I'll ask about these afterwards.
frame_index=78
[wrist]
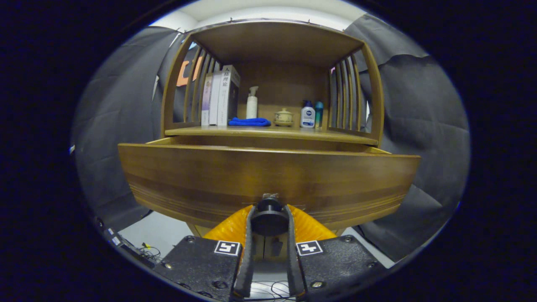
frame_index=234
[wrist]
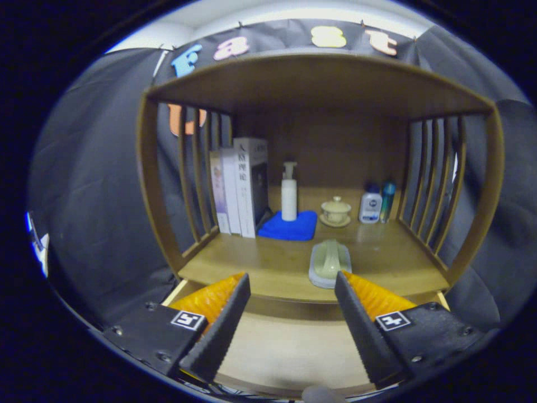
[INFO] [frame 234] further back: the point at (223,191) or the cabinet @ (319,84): the point at (223,191)
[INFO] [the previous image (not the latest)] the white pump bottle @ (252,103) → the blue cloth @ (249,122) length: 13.8 cm
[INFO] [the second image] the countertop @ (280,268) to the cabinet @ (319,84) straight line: 39.3 cm
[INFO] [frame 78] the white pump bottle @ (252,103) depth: 52.3 cm
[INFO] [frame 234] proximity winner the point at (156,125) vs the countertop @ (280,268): the point at (156,125)
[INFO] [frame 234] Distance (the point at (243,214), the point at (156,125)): 29.7 cm
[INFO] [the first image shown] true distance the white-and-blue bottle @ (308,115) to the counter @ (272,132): 34.6 cm
